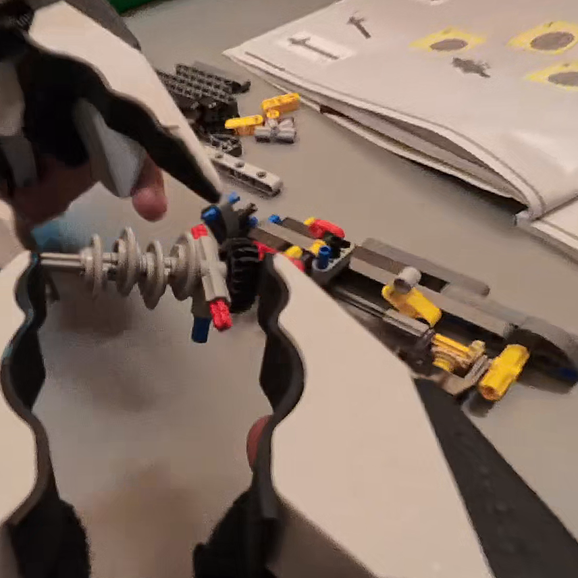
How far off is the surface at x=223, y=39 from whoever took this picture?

43.8 centimeters

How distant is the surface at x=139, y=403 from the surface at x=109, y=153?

10.3 centimeters

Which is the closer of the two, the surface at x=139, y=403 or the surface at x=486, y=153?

the surface at x=139, y=403

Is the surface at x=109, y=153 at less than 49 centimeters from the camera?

yes

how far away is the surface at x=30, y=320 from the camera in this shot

9.7 centimeters

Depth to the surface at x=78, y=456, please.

19.7 centimeters

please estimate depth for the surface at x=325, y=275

22.9 centimeters

